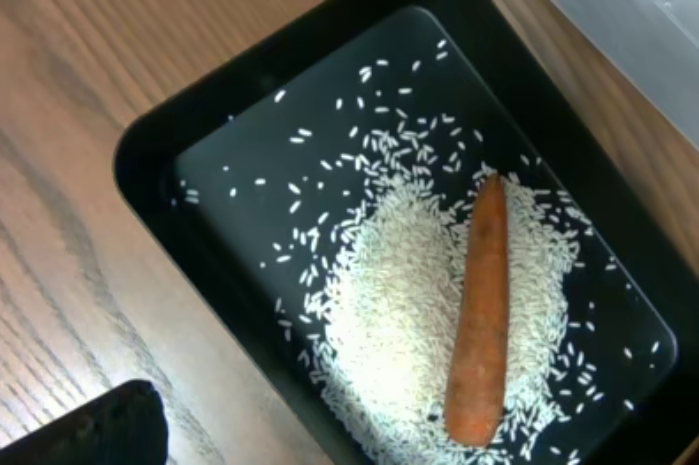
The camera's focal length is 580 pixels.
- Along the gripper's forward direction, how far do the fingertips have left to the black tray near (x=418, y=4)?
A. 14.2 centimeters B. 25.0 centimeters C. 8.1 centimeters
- B
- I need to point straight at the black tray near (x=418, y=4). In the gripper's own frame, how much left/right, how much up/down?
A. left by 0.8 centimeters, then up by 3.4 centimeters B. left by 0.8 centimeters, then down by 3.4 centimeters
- A
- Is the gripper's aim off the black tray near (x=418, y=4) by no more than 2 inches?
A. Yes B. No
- A
